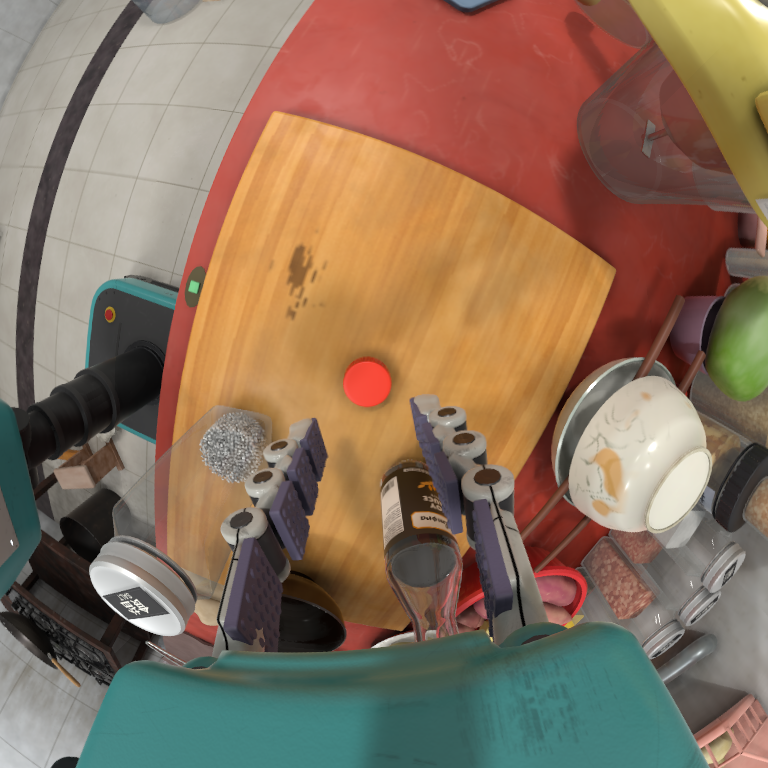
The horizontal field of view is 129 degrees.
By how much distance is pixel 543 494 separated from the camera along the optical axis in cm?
30.7

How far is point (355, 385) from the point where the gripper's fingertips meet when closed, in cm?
8.8

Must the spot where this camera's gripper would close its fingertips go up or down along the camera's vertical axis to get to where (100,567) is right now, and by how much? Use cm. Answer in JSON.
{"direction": "down", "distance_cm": 4.5}

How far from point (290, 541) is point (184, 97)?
56.90 inches

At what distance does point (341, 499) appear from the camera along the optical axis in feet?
0.901

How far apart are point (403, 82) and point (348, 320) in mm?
196

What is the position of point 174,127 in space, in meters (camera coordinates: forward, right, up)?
(0.808, -0.742, 0.908)

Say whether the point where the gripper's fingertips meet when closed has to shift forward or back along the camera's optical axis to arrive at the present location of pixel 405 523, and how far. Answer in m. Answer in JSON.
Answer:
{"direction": "forward", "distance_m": 0.046}

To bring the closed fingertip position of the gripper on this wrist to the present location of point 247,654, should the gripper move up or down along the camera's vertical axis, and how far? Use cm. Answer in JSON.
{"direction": "down", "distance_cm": 1.6}

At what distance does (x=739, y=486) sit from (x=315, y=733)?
0.345 metres

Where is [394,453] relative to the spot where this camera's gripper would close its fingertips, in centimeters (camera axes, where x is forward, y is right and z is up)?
(11.6, 1.5, -2.7)

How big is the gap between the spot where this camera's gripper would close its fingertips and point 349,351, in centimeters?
10.4

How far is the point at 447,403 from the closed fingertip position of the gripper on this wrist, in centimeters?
11.9

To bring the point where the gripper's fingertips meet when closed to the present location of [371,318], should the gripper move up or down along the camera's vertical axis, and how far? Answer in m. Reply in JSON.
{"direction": "up", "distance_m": 0.072}

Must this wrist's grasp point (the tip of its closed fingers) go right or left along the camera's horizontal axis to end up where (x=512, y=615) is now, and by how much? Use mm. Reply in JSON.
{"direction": "right", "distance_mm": 33}

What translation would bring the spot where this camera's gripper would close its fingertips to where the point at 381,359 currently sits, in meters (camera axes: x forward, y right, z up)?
(0.093, 0.005, 0.044)

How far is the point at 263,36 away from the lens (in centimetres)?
71.4

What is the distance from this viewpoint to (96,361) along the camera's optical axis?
2.676ft

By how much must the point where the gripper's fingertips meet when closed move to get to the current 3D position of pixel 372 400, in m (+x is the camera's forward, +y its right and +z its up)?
(0.087, -0.001, 0.016)

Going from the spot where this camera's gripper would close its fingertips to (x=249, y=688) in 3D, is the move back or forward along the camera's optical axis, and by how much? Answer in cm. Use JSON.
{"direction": "back", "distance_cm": 11.6}
